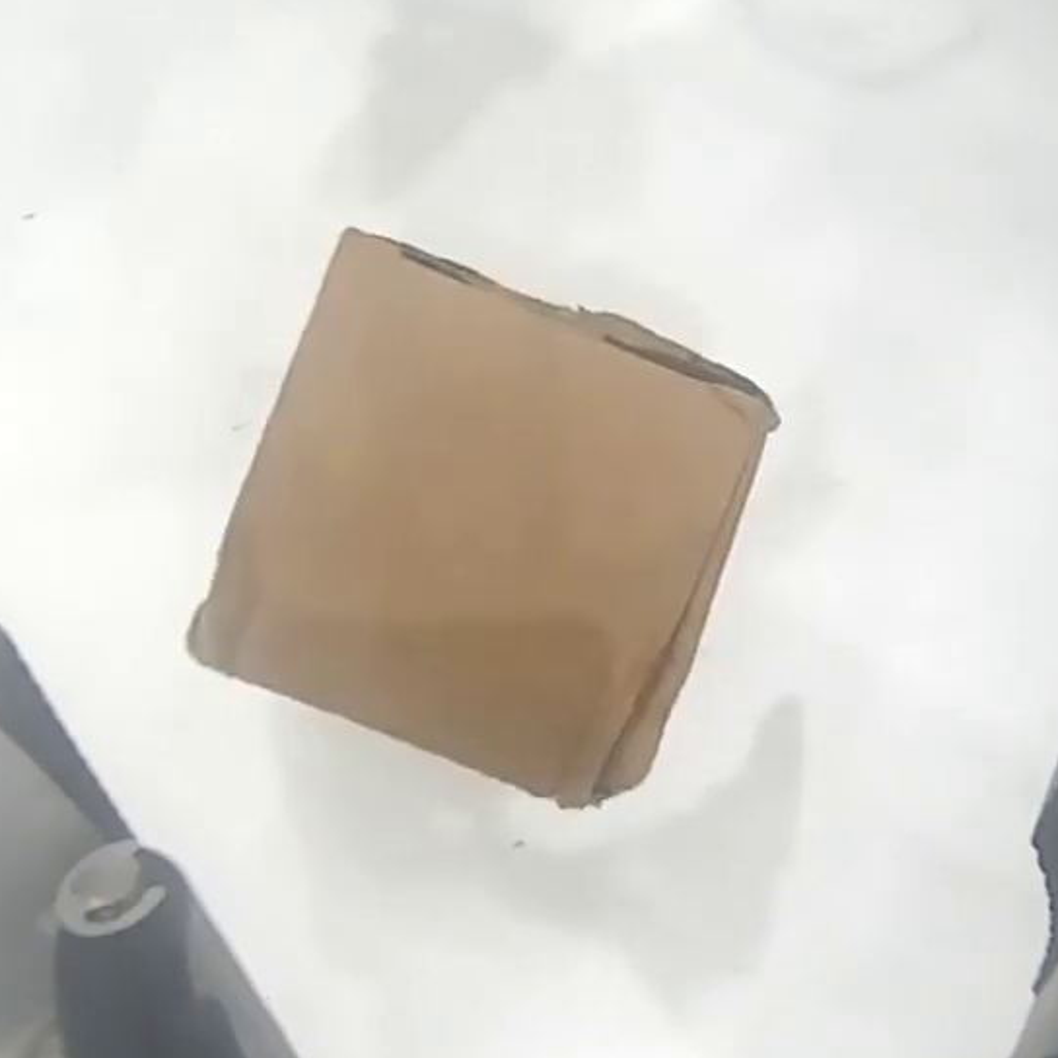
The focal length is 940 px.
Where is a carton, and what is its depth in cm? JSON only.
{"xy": [487, 537], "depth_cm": 15.9}
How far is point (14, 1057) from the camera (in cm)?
7.0
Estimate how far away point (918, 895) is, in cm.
25.1
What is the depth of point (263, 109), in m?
0.240
